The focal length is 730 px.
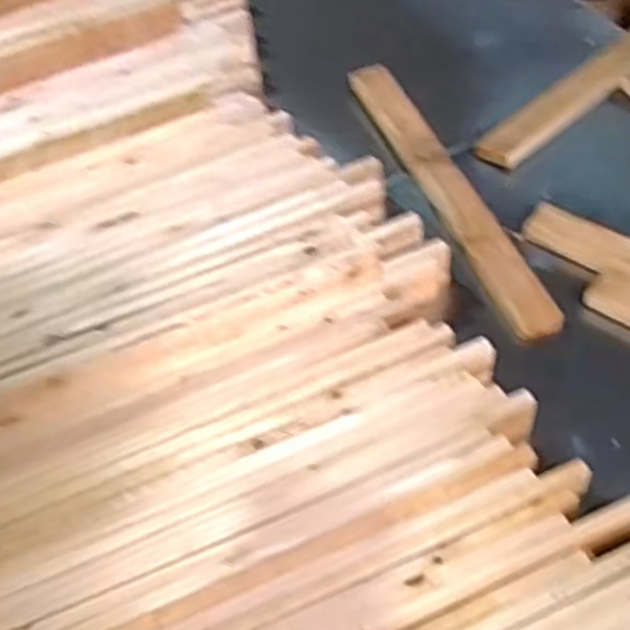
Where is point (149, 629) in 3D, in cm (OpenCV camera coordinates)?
(-13.8, 26.1, 57.7)

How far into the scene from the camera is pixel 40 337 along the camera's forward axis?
2.472 ft

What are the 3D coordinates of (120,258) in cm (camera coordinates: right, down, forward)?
(-22.4, -5.8, 88.7)

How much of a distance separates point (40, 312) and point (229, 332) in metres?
0.230

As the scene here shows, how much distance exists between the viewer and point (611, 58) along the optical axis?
108.1cm

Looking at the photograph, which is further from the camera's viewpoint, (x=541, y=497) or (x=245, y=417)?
(x=245, y=417)

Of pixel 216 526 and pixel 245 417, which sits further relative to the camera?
pixel 245 417

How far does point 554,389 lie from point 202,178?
1.644 ft

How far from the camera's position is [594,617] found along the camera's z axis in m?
0.531

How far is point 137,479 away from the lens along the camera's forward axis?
67.7 cm

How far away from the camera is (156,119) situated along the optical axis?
1.044 metres

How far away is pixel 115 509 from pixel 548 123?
730mm

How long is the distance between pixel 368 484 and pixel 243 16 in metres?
0.867

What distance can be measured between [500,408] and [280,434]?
211 mm

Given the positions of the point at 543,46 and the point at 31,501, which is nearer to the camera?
the point at 31,501

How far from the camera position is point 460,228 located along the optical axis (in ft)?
2.918

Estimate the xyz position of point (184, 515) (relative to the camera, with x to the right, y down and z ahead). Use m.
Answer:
(-0.117, 0.182, 0.643)

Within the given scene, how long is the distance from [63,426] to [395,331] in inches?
13.62

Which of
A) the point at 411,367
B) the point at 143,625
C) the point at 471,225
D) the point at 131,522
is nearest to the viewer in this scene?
the point at 143,625

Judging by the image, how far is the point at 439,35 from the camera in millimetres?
1209

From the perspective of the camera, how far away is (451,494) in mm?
621

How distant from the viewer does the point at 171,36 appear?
46.86 inches

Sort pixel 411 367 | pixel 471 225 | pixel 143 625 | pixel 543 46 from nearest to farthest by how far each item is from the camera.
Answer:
1. pixel 143 625
2. pixel 411 367
3. pixel 471 225
4. pixel 543 46
